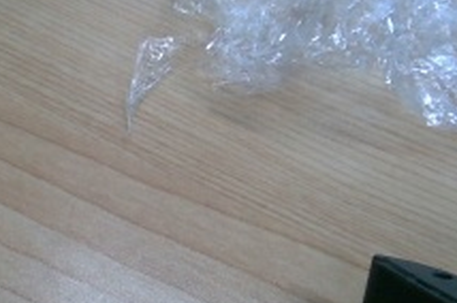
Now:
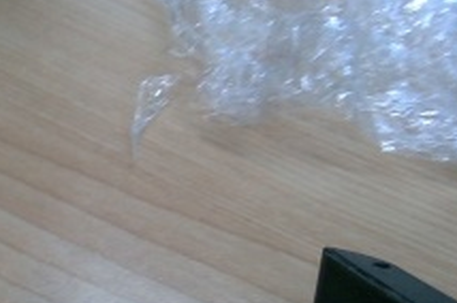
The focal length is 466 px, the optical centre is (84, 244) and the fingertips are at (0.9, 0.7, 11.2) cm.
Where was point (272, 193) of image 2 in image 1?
[291, 174]
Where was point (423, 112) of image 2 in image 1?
out of view
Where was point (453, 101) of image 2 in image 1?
out of view
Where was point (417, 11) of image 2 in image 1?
out of view
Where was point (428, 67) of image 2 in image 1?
out of view
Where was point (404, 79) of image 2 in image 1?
[449, 43]
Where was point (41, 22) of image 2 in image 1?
out of view
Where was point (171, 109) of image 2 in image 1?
[175, 77]
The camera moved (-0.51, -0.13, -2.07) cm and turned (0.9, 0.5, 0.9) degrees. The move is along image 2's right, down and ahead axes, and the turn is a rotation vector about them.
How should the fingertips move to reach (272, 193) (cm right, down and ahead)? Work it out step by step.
Same point in image 1: (291, 174)
Lens distortion: small
Corrected for the turn = (291, 174) rotated by (-0.9, -0.5, -0.9) degrees = (285, 179)
Shift in y = 179 - 193 = -14 px
Pixels from centre = 179 - 244 = -65 px
Depth = (focal length · move down - pixels from centre · move ahead) / shift = (466 · (-0.13) - (-65) · (-2.07)) / (-14) = (-60.58 - 134.55) / (-14) = -195.13 / (-14) = 13.9 cm
Right of the camera = (x - centre x) · depth / focal length = (272 - 84) · 13.9 / 466 = 5.6 cm
Down from the camera = (y - centre y) · depth / focal length = (193 - 244) · 13.9 / 466 = -1.5 cm
From the fingertips = (right, down, depth) - fingertips = (5.6, -1.5, 13.9) - (0.9, 0.7, 11.2) = (4.7, -2.2, 2.7) cm
Would closing now pinch that exact spot? no
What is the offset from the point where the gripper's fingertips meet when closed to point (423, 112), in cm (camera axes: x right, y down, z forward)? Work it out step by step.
Same point in image 1: out of view, so can't triangulate
Depth ≈ 14.3 cm
Right of the camera = (x - centre x) · depth / focal length = (423 - 84) · 14.3 / 466 = 10.4 cm
Down from the camera = (y - centre y) · depth / focal length = (112 - 244) · 14.3 / 466 = -4.1 cm
From the fingertips = (right, down, depth) - fingertips = (10.4, -4.1, 14.3) - (0.9, 0.7, 11.2) = (9.5, -4.8, 3.1) cm
Would closing now pinch that exact spot? no
